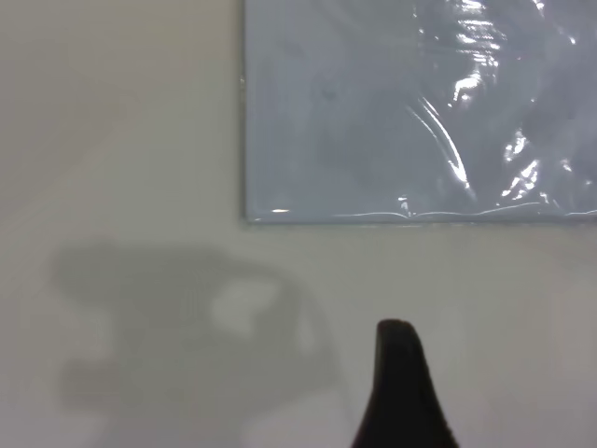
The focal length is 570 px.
For this photo, is the surface at (19, 391) or the surface at (395, 177) closer to the camera? -> the surface at (19, 391)
how far away is the surface at (144, 112) from the camera in this shot -> 13.7 inches
The surface at (279, 193) is how far from the surface at (395, 177)? -> 3.1 inches
I want to know how far the surface at (169, 365) is from the camera. -> 13.1 inches
How far is the surface at (453, 86) from where the picture was taken? -> 15.4 inches
For this image, determine the depth of the surface at (327, 300). -> 14.1 inches
The surface at (144, 112) to the surface at (327, 300), how far? -> 6.3 inches
